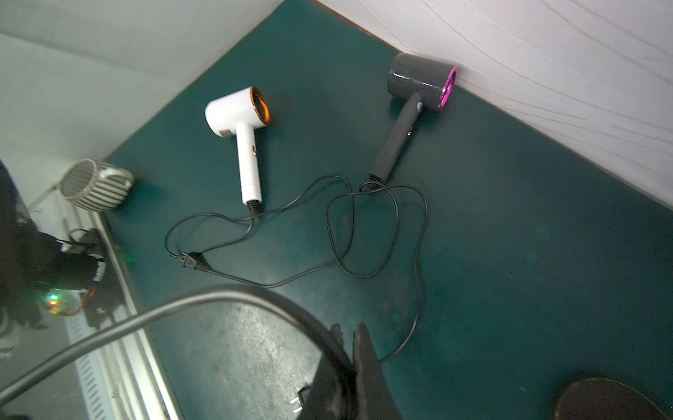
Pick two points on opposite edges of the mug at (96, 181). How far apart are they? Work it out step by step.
True size: about 10.1 cm
Opposite edges: (87, 209), (103, 162)
Apparent size = sqrt((103 - 87)^2 + (209 - 162)^2) = 50 px
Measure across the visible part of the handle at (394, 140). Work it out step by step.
True size: about 17.2 cm
Opposite edges: (376, 177), (419, 94)
Apparent size = sqrt((419 - 376)^2 + (177 - 94)^2) = 93 px
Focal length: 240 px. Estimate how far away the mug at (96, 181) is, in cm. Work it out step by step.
Depth = focal length * true size / apparent size = 240 * 10.1 / 50 = 48.5 cm
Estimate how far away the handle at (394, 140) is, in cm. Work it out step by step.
Depth = focal length * true size / apparent size = 240 * 17.2 / 93 = 44.4 cm
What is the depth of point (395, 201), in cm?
42.9
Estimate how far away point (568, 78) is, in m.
0.353
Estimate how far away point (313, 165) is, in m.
0.491
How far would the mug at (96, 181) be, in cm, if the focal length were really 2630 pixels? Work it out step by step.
Depth = focal length * true size / apparent size = 2630 * 10.1 / 50 = 531.3 cm
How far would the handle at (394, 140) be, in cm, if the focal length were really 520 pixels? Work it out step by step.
Depth = focal length * true size / apparent size = 520 * 17.2 / 93 = 96.2 cm
